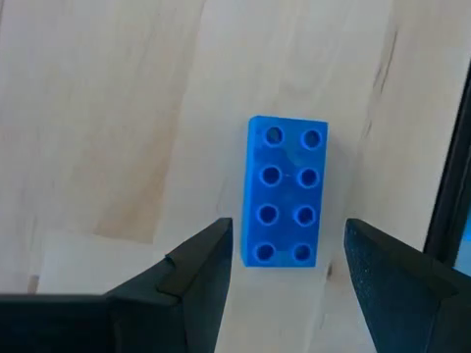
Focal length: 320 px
My fingers vs the dark frame rail near [464, 147]: how far apart, left to right in millimeters? No need to be exact. Format: JSON Positive means right.
=> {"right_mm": 99}
Camera distance of the blue brick near [286, 191] in millimeters? No need to be exact. Format: JSON
=> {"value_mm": 133}
Looking down the gripper's axis, how far ahead of the tips is the dark frame rail near [464, 147] in millimeters? No need to be exact. Format: JSON
=> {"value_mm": 72}
In the image from the wrist camera, what shift lines the gripper up on the blue brick near [286, 191] in millimeters? No need to be exact. Format: JSON Positive means right and down.
=> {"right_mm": -1, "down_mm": -5}
